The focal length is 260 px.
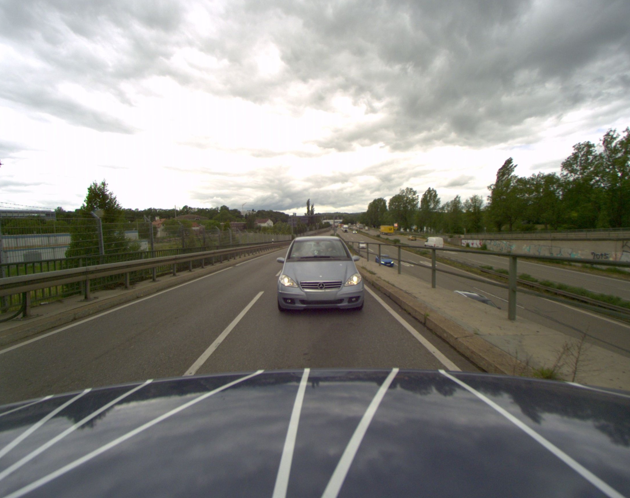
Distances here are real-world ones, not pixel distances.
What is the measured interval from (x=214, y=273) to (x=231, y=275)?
1128mm

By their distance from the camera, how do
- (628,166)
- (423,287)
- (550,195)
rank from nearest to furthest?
(423,287) < (628,166) < (550,195)

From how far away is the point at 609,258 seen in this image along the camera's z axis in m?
31.6

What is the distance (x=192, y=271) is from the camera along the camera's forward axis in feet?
39.6

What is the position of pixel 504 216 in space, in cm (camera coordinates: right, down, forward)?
(4004, -699, 5707)

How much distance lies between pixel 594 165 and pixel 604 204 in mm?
12282

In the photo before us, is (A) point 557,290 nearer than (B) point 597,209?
Yes

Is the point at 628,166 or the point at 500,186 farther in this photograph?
the point at 500,186

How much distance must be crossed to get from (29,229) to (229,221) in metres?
21.5

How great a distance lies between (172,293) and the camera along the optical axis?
8209 millimetres

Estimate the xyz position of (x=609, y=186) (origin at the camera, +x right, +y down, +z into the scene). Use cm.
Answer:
(4491, -975, 4142)

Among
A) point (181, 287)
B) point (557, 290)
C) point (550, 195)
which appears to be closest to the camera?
point (181, 287)

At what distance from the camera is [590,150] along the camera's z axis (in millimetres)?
44750

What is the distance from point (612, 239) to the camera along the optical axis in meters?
31.0

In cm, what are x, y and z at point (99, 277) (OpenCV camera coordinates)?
(-542, 71, 641)

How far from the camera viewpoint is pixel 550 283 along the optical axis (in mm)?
22578

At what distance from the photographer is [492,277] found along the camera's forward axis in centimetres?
2876

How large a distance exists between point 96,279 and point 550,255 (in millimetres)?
51489

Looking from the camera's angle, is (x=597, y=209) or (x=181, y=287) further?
(x=597, y=209)

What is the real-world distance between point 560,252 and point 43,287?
168 ft

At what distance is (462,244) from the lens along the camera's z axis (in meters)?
62.5

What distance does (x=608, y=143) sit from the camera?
4425 cm

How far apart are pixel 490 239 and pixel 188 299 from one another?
193 ft
